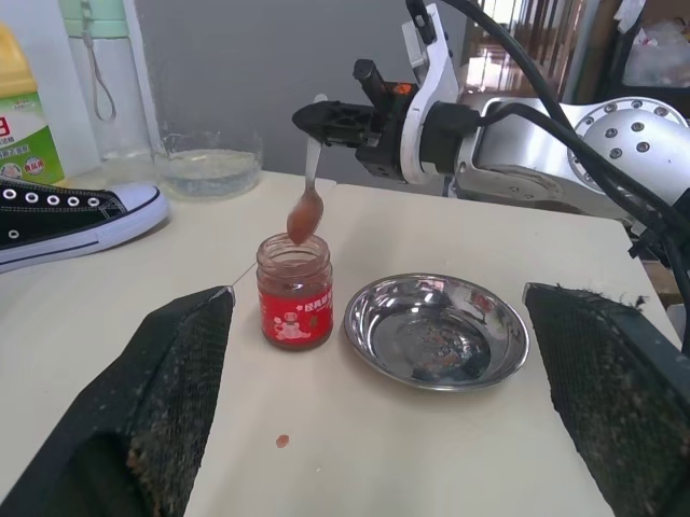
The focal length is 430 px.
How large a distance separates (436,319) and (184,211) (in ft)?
1.260

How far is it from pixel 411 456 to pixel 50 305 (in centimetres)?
34.7

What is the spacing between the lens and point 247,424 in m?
0.282

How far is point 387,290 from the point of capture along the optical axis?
1.248 feet

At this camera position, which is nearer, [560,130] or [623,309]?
[623,309]

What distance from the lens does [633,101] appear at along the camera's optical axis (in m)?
0.229

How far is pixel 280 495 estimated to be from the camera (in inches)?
9.46

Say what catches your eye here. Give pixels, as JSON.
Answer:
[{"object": "glass bowl", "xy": [210, 171]}]

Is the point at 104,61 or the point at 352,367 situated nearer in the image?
the point at 352,367

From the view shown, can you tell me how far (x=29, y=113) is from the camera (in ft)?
1.654

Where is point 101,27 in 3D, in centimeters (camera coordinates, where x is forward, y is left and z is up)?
(52.0, 30.1, 28.8)

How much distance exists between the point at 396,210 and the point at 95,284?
372 mm

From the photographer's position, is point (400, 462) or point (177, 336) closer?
point (177, 336)

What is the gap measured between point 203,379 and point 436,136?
0.224 m

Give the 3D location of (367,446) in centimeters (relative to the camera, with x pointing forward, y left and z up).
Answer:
(27.0, -1.3, -11.8)

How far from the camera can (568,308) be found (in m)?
0.081

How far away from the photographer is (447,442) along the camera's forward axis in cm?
27.2

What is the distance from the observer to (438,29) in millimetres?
254
